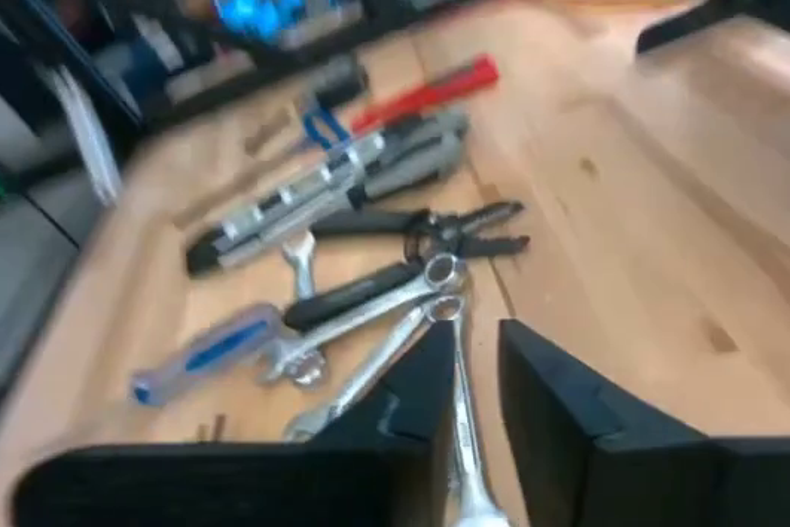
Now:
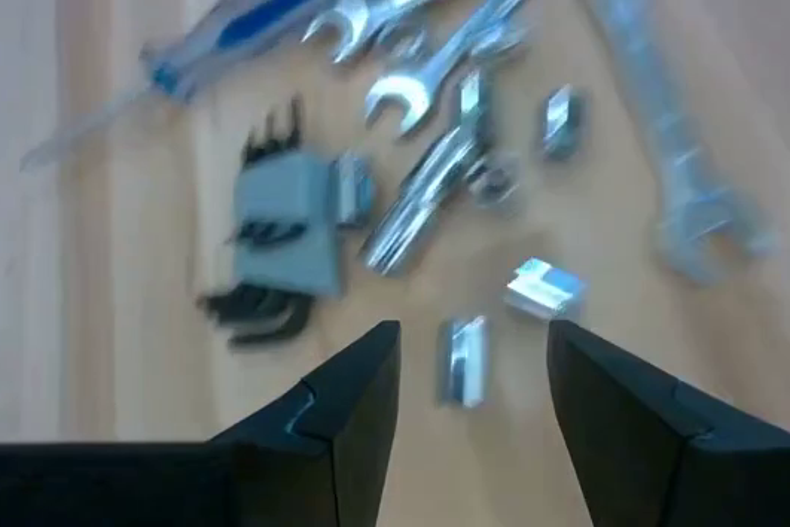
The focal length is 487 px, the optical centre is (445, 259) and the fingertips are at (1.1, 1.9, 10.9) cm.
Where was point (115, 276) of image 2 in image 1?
out of view
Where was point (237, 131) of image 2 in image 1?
[190, 427]
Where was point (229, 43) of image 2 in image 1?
[194, 368]
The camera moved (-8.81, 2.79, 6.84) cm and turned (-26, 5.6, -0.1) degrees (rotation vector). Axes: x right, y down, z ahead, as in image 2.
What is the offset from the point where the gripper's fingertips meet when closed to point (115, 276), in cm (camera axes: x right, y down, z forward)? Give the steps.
In image 1: out of view, so can't triangulate
Depth ≈ 20.5 cm
Right of the camera ≈ -14.1 cm
Down from the camera ≈ 0.7 cm
From the fingertips = (right, down, depth) - fingertips = (-14.1, 0.7, 20.5) - (1.1, 1.9, 10.9) = (-15.2, -1.2, 9.6) cm
Between the fingers? no
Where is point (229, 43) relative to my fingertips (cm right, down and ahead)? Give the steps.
In image 1: (194, 368)
Lens distortion: small
Without the rotation = (194, 368) rotated by (26, -5.6, 0.1) degrees = (129, 142)
Shift in x = 129 - 229 = -100 px
Pixels from centre = 129 - 445 = -316 px
Depth = (focal length · move right - pixels from centre · move ahead) / shift = (487 · (-8.81) - (-316) · 6.84) / (-100) = (-4290.47 - (-2161.44)) / (-100) = -2129.03 / (-100) = 21.3 cm
Right of the camera = (x - centre x) · depth / focal length = (229 - 445) · 21.3 / 487 = -9.4 cm
Down from the camera = (y - centre y) · depth / focal length = (43 - 259) · 21.3 / 487 = -9.4 cm
From the fingertips = (right, down, depth) - fingertips = (-9.4, -9.4, 21.3) - (1.1, 1.9, 10.9) = (-10.5, -11.3, 10.4) cm
Between the fingers? no
